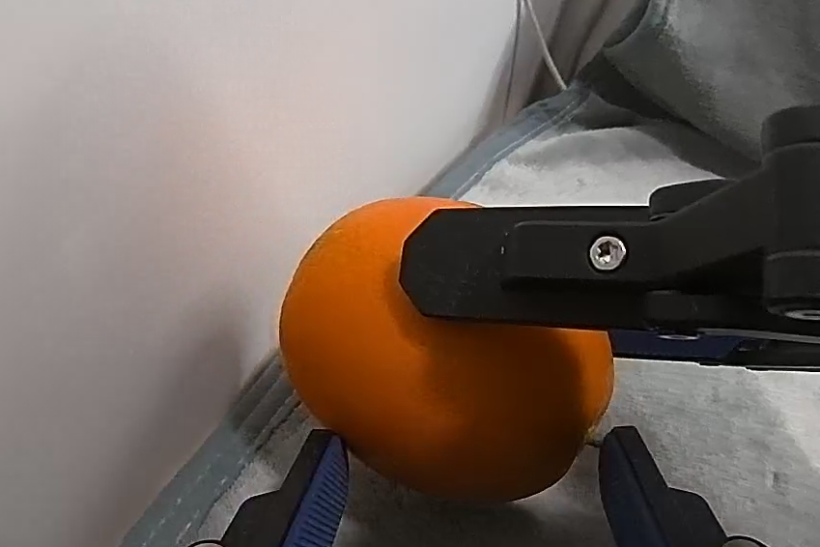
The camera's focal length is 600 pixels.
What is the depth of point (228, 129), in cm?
11.4
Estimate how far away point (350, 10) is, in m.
0.133
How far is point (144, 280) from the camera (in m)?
0.109
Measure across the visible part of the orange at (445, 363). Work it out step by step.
Physical span ≈ 7.1 cm
Endpoints: (315, 239), (564, 475)
Span in the image = √((564 - 315)² + (475 - 239)²) = 343 px
